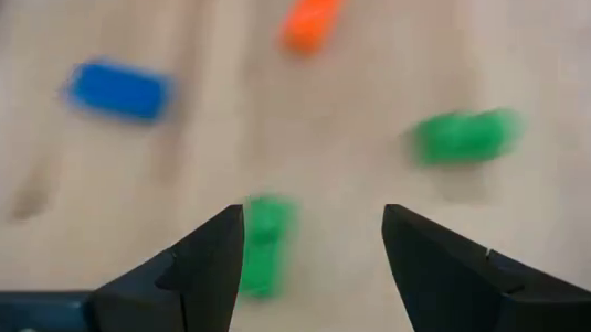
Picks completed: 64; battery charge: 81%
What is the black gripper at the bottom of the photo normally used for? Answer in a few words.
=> Grasping and holding objects
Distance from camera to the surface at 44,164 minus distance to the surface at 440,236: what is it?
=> 16.7 cm.
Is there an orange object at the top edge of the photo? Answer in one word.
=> Yes
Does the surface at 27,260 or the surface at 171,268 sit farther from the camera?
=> That would be the surface at 27,260.
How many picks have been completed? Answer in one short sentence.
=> 64 picks have been completed.
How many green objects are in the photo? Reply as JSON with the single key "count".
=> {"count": 2}
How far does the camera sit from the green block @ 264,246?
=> Around 21.7 cm.
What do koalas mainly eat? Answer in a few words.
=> Eucalyptus leaves
